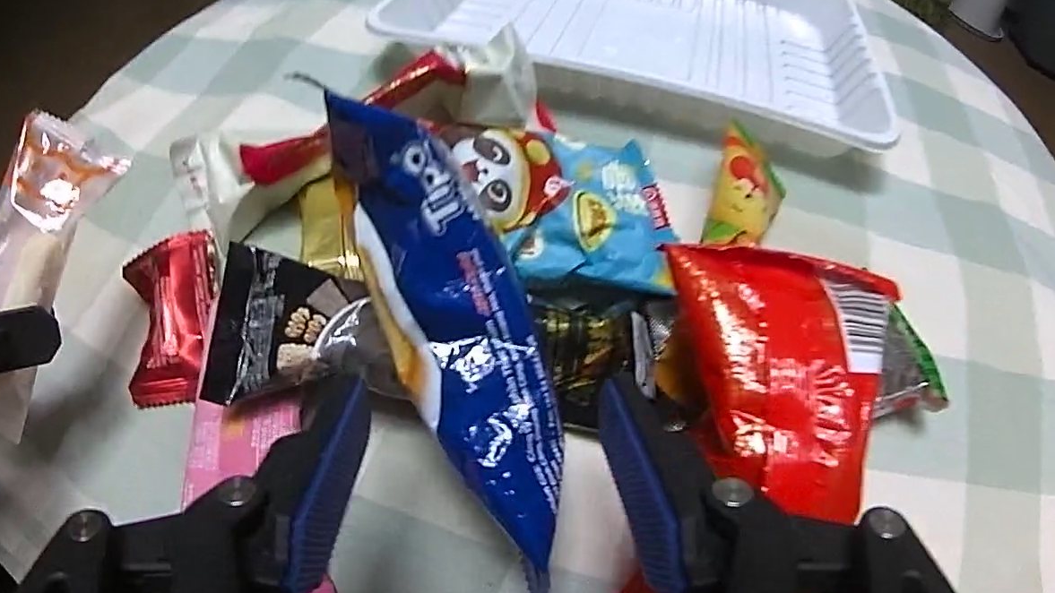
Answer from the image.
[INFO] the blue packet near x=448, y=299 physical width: 32 millimeters
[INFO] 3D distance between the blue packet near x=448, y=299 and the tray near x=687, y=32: 283 millimeters
